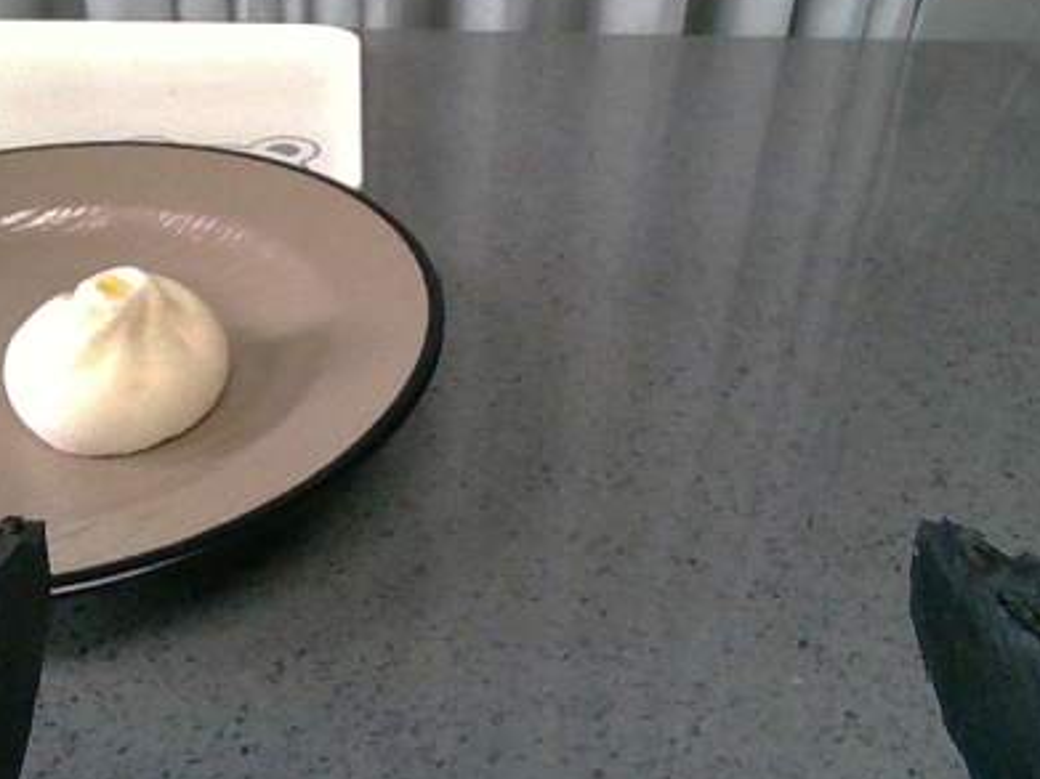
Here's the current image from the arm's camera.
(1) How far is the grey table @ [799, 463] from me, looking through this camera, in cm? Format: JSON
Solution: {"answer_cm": 31.7}
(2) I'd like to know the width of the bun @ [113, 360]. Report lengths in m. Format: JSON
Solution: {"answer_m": 0.058}
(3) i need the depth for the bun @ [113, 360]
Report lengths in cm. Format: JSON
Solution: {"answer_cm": 26.2}
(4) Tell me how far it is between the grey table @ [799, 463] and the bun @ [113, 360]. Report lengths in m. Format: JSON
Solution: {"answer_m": 0.203}
